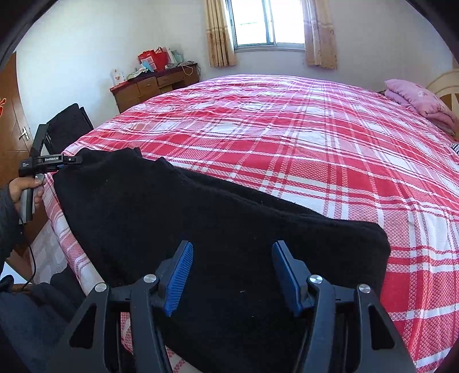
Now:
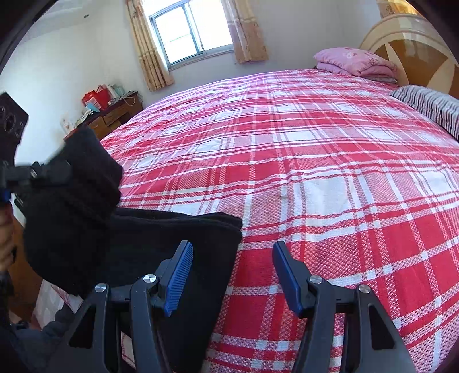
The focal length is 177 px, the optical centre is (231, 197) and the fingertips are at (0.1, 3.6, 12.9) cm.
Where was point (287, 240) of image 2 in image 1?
[419, 267]
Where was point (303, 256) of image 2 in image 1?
[428, 285]
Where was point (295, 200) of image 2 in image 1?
[420, 230]
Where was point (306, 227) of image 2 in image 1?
[429, 258]
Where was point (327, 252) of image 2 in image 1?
[440, 283]
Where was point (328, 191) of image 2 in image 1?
[437, 229]
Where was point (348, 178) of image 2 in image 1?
[447, 221]
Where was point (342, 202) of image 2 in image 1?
[445, 241]
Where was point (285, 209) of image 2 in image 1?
[413, 235]
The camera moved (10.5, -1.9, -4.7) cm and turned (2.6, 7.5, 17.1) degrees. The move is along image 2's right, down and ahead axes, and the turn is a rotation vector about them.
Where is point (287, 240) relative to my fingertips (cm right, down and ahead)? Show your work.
Match in image 1: (419, 267)
Lens distortion: too large to triangulate
Estimated depth ≈ 13.3 cm
Right of the camera ≈ 4.5 cm
Down from the camera ≈ 3.4 cm
From the fingertips = (right, down, depth) − fingertips = (4.5, 3.4, 13.3) − (0.1, 3.6, 12.9) = (4.4, -0.2, 0.4) cm
Would closing now pinch that exact spot? maybe
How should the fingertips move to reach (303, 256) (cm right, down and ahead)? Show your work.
Match in image 1: (428, 285)
Lens distortion: too large to triangulate
Estimated depth ≈ 11.7 cm
Right of the camera ≈ 5.3 cm
Down from the camera ≈ 4.3 cm
From the fingertips = (right, down, depth) − fingertips = (5.3, 4.3, 11.7) − (0.1, 3.6, 12.9) = (5.2, 0.7, -1.2) cm
Would closing now pinch that exact spot? no
